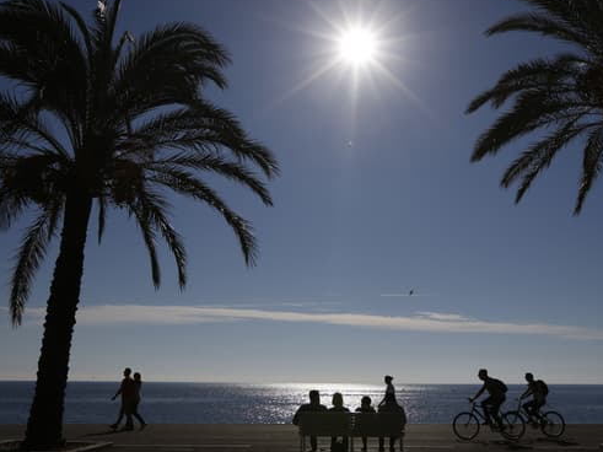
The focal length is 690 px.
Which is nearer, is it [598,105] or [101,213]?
[598,105]

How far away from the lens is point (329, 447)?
15733 millimetres

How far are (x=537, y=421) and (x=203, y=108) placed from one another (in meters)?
11.7

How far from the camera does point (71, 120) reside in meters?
15.4

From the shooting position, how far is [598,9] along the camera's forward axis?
14.6 metres

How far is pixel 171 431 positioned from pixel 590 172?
43.9ft

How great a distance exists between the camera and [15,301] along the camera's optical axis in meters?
16.8

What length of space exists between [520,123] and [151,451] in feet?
35.2

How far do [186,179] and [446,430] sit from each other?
10443 mm

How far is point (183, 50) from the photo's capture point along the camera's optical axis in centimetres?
1569

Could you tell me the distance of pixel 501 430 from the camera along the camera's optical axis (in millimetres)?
16865

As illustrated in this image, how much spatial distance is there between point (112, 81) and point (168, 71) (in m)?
1.45

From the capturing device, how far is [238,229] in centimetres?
1688

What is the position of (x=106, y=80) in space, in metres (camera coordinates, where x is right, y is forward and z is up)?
(-4.27, 15.45, 3.20)

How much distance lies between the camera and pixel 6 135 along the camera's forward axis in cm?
1518

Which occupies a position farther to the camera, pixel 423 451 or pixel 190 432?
pixel 190 432

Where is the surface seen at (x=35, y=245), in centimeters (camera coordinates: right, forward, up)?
(-642, 1726, -45)

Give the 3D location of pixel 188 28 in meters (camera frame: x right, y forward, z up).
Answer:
(-2.54, 15.74, 4.45)

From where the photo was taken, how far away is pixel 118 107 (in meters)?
15.4

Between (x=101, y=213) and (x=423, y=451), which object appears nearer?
(x=423, y=451)

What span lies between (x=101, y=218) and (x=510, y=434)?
1215 cm
